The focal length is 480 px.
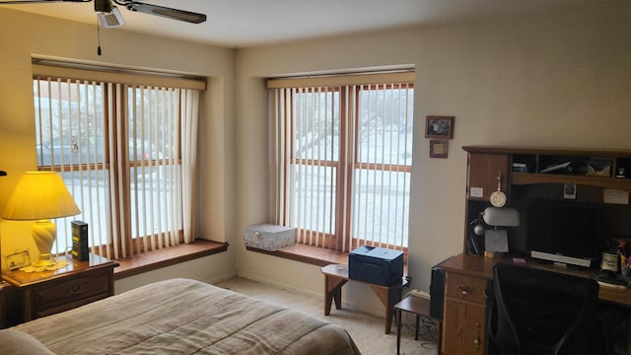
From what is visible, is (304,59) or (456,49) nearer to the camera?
(456,49)

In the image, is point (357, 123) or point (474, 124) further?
point (357, 123)

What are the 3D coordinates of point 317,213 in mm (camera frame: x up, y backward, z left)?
(-363, -4797, -25)

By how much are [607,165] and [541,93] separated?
685 millimetres

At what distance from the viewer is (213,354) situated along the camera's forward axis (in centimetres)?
212

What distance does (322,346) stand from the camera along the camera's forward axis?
2326 millimetres

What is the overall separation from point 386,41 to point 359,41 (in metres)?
0.26

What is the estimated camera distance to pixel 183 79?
468 cm

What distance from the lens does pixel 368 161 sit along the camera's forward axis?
14.5ft

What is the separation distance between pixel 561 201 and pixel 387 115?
1645mm

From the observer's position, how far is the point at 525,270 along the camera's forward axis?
2406 mm

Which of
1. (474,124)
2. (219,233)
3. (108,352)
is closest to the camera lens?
(108,352)

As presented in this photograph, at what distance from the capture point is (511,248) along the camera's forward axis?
11.2 ft

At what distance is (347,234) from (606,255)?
2.27 metres

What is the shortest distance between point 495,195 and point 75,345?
2.57 m

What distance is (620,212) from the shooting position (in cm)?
300

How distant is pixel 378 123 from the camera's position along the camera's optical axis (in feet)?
14.1

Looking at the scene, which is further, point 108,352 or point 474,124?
point 474,124

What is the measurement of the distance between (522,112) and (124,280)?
3418 millimetres

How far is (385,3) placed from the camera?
3.03 metres

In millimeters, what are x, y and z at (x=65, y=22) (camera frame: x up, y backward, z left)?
(1169, -3576, 1881)

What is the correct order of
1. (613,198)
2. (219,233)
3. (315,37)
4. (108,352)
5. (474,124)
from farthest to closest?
1. (219,233)
2. (315,37)
3. (474,124)
4. (613,198)
5. (108,352)

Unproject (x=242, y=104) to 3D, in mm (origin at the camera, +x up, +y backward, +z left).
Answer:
(760, -4914, 760)
